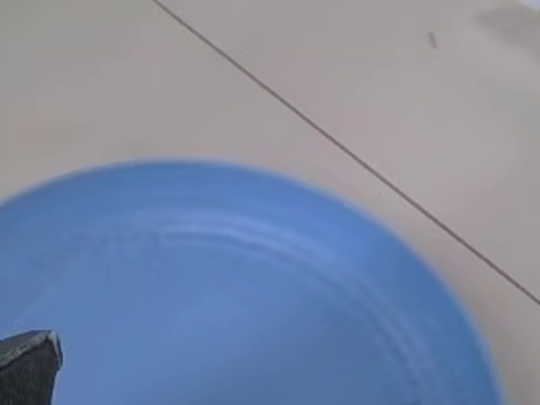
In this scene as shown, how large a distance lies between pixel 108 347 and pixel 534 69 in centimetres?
28.2

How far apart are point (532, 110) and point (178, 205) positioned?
205 mm

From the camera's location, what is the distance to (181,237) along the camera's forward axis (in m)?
0.300

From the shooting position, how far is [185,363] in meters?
0.270

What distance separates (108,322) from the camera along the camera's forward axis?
0.276 metres

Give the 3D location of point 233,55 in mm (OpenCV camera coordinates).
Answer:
(-19, -71, 407)

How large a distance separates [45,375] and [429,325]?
197mm

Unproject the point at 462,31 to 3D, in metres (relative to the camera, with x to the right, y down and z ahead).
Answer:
(0.103, -0.091, 0.455)

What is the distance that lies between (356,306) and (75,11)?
227 mm

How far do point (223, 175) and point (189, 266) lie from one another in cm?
3.6

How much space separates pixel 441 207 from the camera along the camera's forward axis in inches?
13.92

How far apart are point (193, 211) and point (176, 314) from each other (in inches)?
1.61

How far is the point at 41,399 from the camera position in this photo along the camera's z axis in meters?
0.093

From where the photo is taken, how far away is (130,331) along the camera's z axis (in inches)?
10.84

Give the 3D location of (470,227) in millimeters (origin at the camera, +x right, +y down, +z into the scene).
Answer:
(85, 12, 347)

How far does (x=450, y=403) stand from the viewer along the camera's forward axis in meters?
0.257

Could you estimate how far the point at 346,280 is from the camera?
290 millimetres

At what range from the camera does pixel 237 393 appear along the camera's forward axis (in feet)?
0.869
